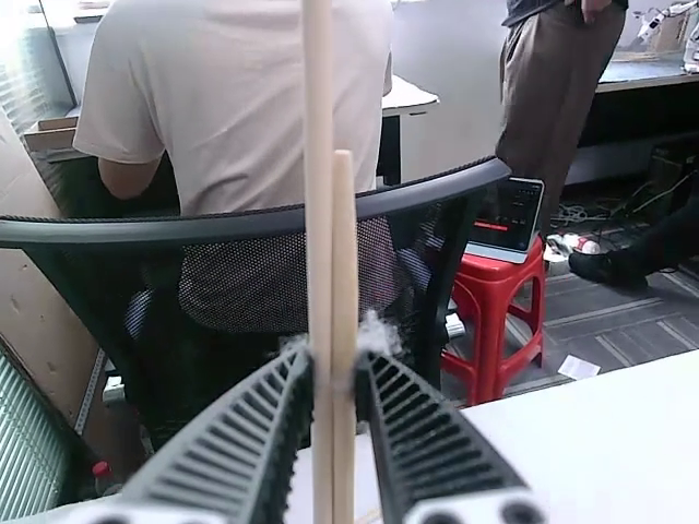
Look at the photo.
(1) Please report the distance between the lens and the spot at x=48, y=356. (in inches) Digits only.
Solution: 40.8
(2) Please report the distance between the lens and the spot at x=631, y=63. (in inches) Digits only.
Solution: 80.6
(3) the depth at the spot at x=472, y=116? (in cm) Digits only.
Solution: 209.8
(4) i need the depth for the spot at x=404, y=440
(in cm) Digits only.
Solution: 9.4
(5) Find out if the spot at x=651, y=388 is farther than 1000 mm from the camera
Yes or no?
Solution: no
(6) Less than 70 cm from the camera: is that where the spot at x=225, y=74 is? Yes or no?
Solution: yes
